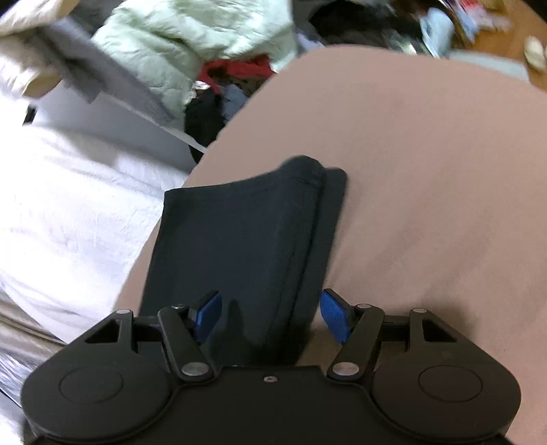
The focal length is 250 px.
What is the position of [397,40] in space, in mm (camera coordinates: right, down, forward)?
(488, -757, 659)

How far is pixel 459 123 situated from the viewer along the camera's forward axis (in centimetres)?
12.3

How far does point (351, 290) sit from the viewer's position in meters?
0.14

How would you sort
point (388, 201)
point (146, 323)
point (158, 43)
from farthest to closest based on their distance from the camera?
1. point (158, 43)
2. point (388, 201)
3. point (146, 323)

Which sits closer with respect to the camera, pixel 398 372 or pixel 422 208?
pixel 398 372

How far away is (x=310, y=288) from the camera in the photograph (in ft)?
0.51

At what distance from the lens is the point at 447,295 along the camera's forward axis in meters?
0.10

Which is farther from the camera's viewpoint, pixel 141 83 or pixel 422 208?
pixel 141 83

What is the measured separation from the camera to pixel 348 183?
164 millimetres

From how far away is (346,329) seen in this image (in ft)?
0.30

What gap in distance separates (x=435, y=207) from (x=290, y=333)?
0.367 feet

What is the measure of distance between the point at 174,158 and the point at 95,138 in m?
0.28

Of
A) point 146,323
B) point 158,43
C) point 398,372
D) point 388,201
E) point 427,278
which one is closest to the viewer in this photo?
point 398,372

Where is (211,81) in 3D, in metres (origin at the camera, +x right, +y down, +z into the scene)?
(-0.165, -0.452, 0.621)

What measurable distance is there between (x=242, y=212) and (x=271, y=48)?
646 mm

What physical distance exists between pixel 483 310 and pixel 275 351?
117 millimetres

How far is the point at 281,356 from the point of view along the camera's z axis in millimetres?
141

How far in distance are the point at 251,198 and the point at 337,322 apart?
127mm

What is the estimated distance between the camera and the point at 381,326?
0.08m

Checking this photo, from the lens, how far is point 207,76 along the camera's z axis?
2.029ft

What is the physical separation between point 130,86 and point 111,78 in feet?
0.18

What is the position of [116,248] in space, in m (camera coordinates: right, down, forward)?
(-0.436, 0.026, 0.637)

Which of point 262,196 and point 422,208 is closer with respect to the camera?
point 422,208
